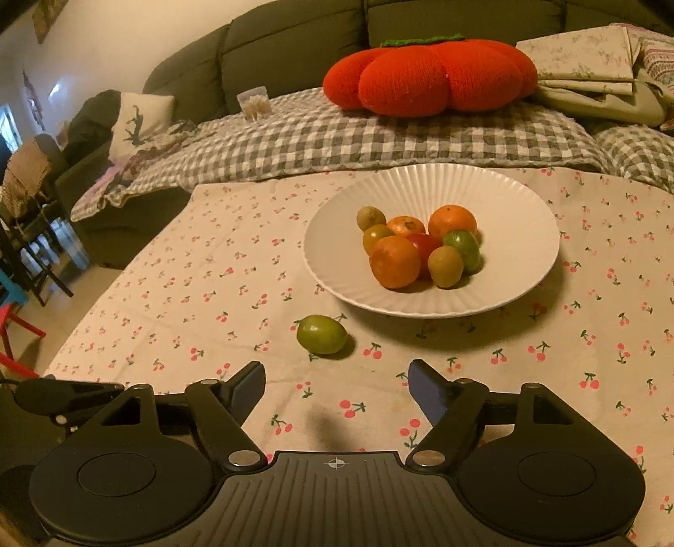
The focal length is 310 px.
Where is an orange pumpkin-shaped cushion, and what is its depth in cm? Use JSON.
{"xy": [429, 78], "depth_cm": 32.5}
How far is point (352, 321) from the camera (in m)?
0.240
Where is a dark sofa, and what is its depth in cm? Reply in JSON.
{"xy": [274, 46], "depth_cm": 80.9}
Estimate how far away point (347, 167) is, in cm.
41.9
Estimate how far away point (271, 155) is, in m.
0.473
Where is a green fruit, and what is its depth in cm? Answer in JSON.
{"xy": [322, 335], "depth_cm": 21.2}
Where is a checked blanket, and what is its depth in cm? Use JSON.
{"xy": [378, 139], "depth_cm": 40.3}
